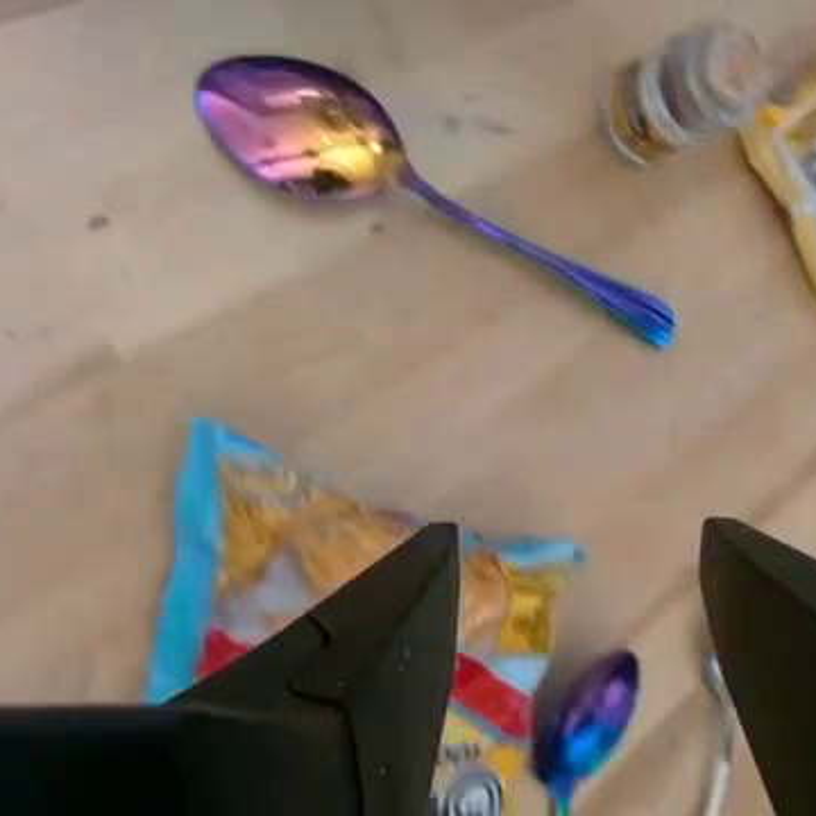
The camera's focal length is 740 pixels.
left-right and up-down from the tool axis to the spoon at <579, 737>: Right 1.7 cm / down 15.4 cm.
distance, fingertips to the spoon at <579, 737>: 19.8 cm.
